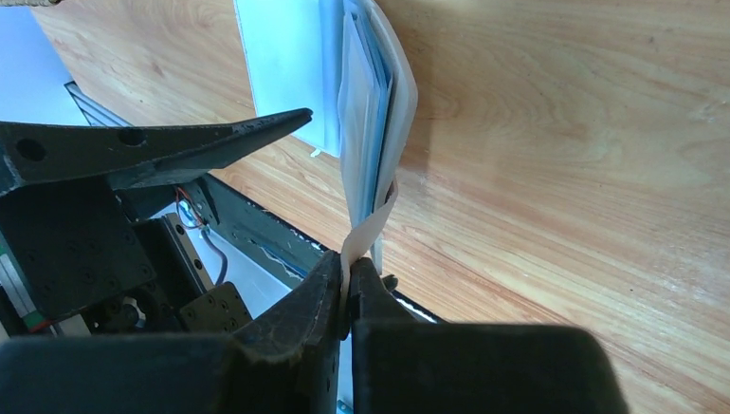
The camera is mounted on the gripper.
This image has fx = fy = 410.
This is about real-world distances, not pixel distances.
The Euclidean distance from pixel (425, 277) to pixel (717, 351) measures 5.8 in.
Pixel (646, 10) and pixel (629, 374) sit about 6.5 in from each other.
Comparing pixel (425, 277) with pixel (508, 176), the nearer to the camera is pixel (508, 176).
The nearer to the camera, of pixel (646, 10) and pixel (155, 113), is pixel (646, 10).
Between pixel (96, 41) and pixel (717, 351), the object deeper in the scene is pixel (96, 41).
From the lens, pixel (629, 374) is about 7.6 in away.
